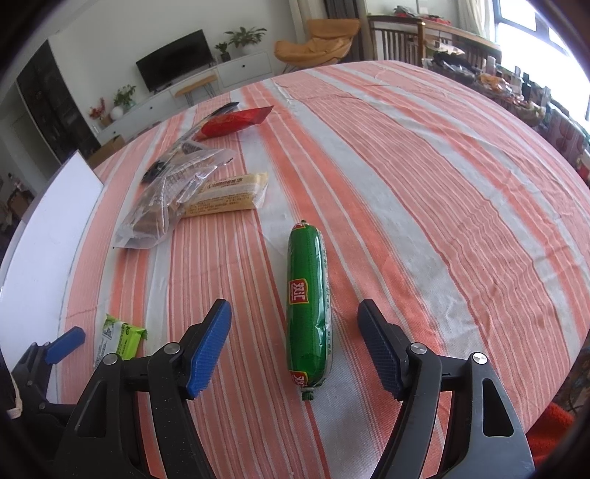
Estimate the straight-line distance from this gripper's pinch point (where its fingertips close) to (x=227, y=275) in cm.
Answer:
5.4

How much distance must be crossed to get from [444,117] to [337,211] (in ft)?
0.79

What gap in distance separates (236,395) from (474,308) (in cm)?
15.1

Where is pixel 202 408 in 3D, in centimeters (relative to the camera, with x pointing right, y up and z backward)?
(-5.4, -9.8, -10.2)

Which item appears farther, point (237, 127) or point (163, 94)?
point (163, 94)

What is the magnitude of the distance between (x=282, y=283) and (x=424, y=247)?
9.8 cm

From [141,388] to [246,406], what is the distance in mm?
65

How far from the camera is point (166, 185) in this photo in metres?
0.17

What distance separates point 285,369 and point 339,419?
4.1cm

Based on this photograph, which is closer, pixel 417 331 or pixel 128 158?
pixel 417 331

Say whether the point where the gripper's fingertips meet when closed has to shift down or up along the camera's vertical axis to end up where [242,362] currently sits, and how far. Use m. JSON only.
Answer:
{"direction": "down", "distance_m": 0.032}

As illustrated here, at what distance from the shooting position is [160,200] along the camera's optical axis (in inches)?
6.47

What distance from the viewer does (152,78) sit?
5.781 ft

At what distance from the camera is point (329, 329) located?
0.11m

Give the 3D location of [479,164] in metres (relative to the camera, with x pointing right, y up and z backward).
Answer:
(0.196, 0.084, -0.166)

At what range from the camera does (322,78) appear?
0.38m

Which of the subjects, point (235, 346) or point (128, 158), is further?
point (128, 158)

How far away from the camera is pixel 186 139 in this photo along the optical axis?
0.28 m

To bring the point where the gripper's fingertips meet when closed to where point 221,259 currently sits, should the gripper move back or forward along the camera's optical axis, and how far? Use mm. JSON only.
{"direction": "forward", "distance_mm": 33}

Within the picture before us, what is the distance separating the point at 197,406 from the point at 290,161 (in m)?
0.22

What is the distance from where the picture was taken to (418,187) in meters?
0.16

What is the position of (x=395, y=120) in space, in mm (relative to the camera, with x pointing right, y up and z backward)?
(129, 155, -233)

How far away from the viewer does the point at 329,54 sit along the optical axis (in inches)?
51.16

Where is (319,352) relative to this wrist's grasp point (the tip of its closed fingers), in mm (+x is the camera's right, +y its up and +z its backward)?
(11, -13, 34)

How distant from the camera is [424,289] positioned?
118 mm

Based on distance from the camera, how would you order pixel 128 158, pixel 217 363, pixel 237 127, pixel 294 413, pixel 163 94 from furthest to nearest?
pixel 163 94, pixel 128 158, pixel 237 127, pixel 217 363, pixel 294 413

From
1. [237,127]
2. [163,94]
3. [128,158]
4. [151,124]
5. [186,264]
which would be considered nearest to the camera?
[186,264]
